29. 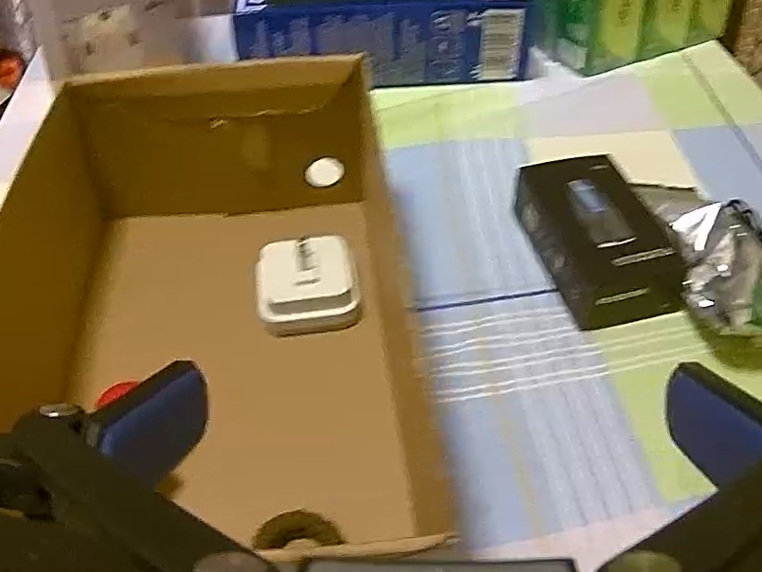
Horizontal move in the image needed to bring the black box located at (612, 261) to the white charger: left.
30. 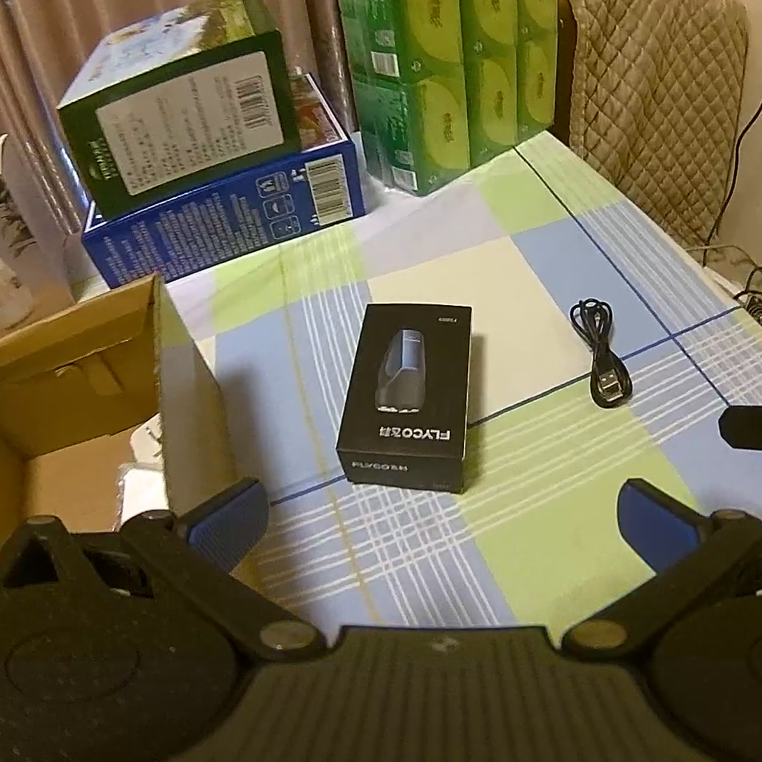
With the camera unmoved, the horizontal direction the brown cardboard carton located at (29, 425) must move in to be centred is right.
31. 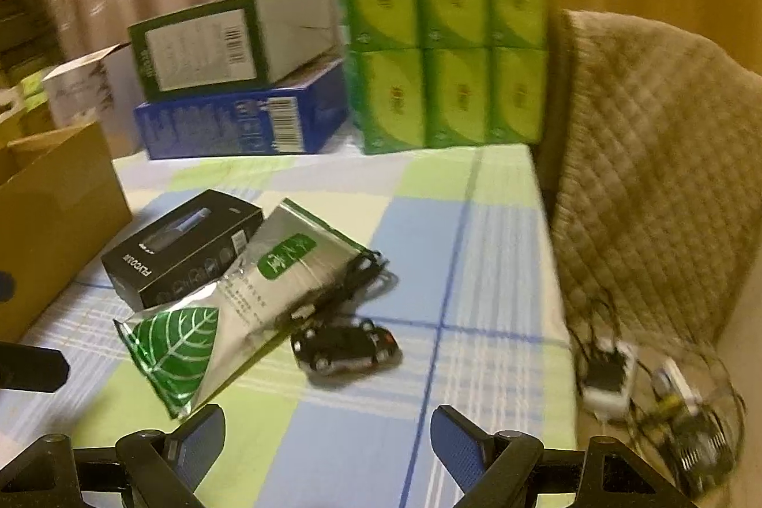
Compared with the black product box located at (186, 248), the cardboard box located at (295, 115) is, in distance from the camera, farther.
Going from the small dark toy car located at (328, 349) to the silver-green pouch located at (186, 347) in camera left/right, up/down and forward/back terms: 9.1 centimeters left, 0.0 centimeters up and 0.4 centimeters forward.
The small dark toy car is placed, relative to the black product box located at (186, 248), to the right in this shot.
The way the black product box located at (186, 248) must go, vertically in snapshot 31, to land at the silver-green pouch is down.
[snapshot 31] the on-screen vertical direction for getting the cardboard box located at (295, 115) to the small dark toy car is down
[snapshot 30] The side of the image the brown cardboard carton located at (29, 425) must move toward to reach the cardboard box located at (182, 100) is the right.
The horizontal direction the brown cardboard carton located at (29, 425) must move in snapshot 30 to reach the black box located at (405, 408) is right.
